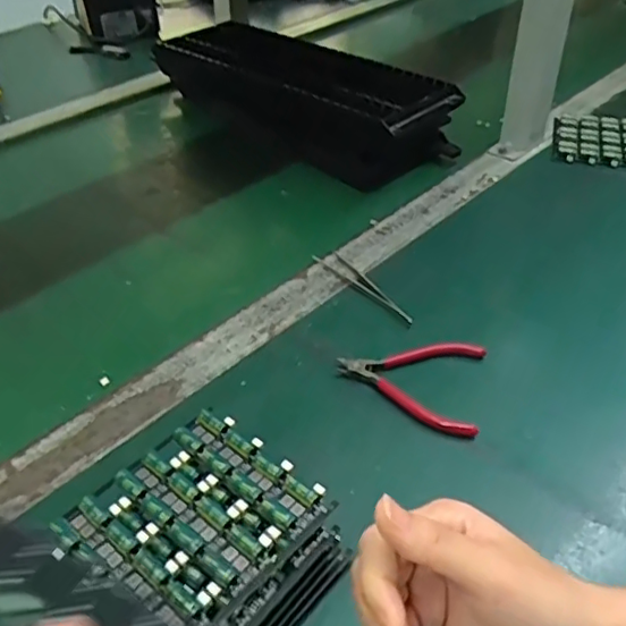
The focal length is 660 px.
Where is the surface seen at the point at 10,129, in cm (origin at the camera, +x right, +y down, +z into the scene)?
(-41.4, -25.1, 90.0)

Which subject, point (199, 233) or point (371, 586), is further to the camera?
point (199, 233)

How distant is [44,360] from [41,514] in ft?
0.55

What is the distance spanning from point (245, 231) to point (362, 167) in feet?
0.56

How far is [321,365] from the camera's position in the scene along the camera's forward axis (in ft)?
1.74

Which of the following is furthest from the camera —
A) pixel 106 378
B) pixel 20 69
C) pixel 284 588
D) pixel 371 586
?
pixel 20 69

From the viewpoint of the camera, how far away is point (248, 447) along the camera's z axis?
387mm

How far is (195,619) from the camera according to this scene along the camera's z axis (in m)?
0.32

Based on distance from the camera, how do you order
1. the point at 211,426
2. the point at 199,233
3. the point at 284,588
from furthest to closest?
1. the point at 199,233
2. the point at 211,426
3. the point at 284,588

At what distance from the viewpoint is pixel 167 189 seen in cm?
77.9

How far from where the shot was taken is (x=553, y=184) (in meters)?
0.76

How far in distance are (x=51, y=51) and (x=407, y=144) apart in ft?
2.47

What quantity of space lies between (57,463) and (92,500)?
0.12m

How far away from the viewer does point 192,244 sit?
2.310 feet

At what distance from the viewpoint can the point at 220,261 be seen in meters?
0.67

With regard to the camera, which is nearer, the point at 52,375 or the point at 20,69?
the point at 52,375

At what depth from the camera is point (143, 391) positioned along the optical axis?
1.691 feet

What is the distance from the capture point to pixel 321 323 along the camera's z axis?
1.855 ft

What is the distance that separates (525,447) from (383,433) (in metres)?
0.10

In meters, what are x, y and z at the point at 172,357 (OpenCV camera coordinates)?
(-0.117, 0.037, 0.548)

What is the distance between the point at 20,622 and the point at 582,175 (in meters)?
0.74

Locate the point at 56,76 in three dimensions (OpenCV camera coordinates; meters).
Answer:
(-0.427, -0.393, 1.092)

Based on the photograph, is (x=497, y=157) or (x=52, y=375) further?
(x=497, y=157)
